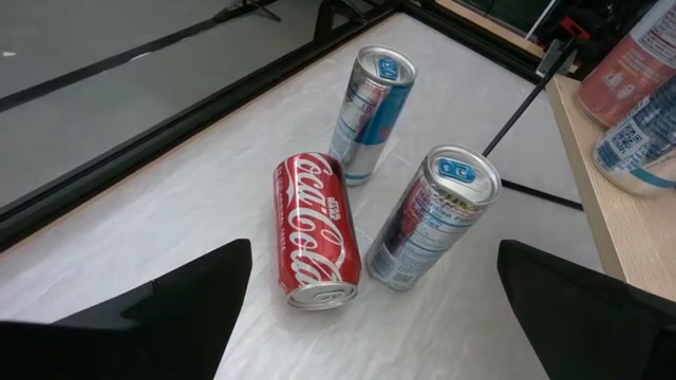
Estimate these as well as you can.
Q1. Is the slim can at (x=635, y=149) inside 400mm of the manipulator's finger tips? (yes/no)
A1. Yes

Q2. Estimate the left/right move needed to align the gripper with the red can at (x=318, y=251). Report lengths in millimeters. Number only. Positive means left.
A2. 26

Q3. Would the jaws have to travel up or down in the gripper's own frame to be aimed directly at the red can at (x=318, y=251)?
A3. down

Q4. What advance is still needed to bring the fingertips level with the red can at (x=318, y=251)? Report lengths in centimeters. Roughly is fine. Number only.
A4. 12

